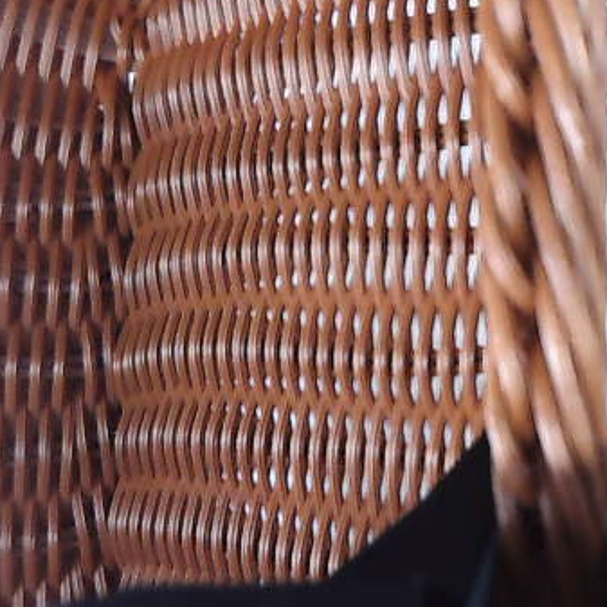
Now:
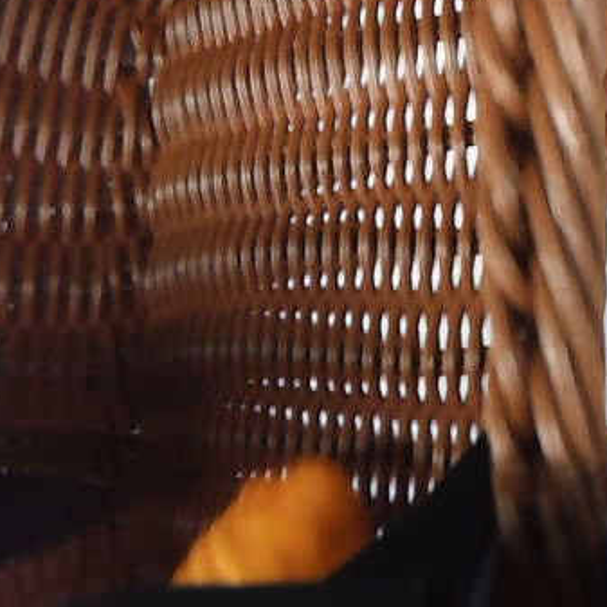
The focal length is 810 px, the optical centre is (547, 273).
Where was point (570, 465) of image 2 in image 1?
moved
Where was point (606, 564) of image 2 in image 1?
on the gripper
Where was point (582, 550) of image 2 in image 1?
on the gripper
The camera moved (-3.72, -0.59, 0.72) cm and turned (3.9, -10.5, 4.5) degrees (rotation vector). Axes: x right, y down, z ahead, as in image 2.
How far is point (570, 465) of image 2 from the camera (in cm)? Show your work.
In image 1: it moved, so can't triangulate
Depth by eye ≈ 9.2 cm
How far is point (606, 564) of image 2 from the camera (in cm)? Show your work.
In image 1: it moves with the camera, so can't triangulate
Depth by eye ≈ 8.9 cm
